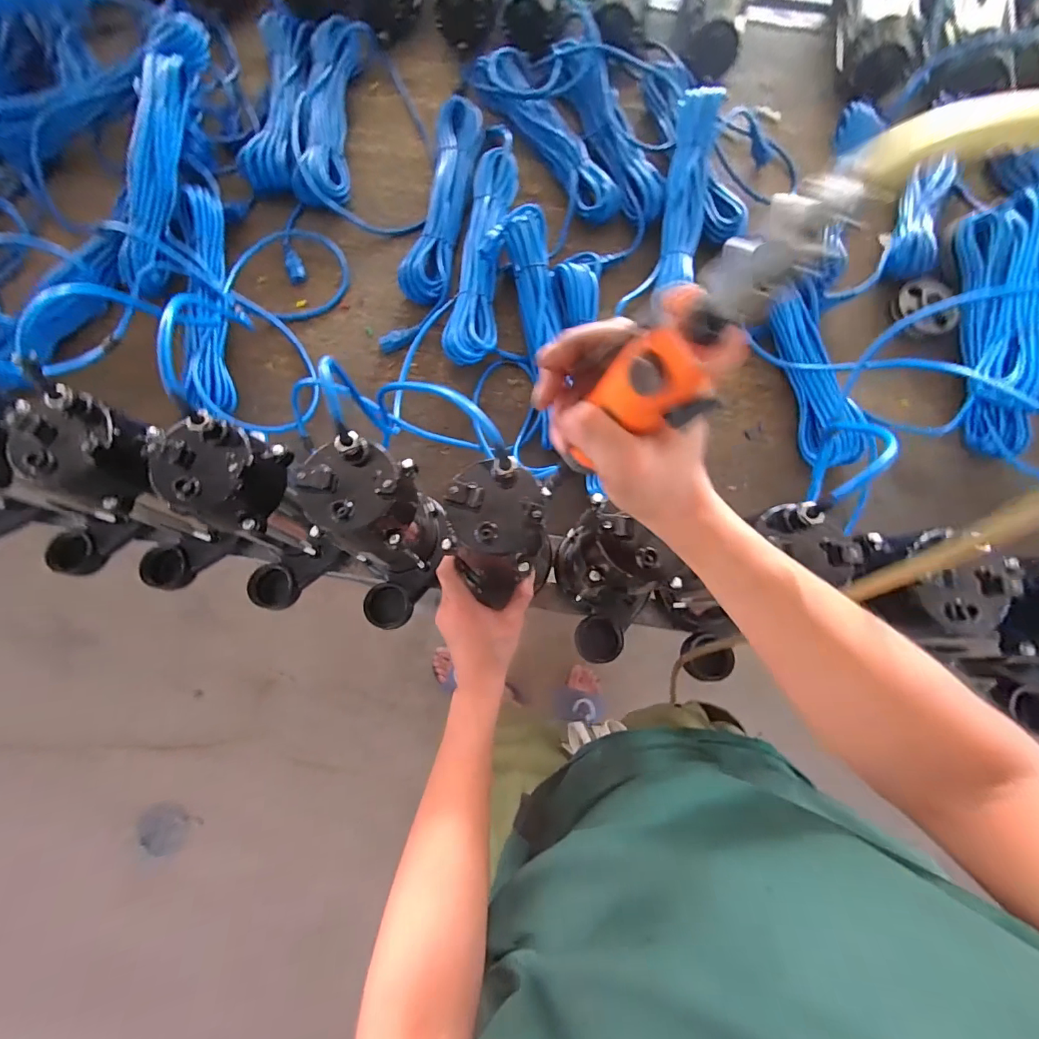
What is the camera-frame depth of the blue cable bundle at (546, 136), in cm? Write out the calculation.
Edges: (484, 56), (618, 214)
True size parallel to the image plane ≈ 33.5 cm
Size in pixels = √((618 - 484)² + (214 - 56)²) = 207 px
Focal length ≈ 470 px
Depth = focal length · true size / size in pixels = 470 · 33.5 / 207 = 76.1 cm
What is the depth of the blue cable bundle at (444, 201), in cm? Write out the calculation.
Edges: (464, 97), (418, 305)
True size parallel to the image plane ≈ 33.1 cm
Size in pixels = √((464 - 418)² + (305 - 97)²) = 213 px
Depth = focal length · true size / size in pixels = 470 · 33.1 / 213 = 73.0 cm
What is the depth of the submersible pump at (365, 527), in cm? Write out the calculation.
Edges: (308, 455), (411, 615)
True size parallel to the image plane ≈ 19.6 cm
Size in pixels = √((411 - 308)² + (615 - 455)²) = 190 px
Depth = focal length · true size / size in pixels = 470 · 19.6 / 190 = 48.5 cm
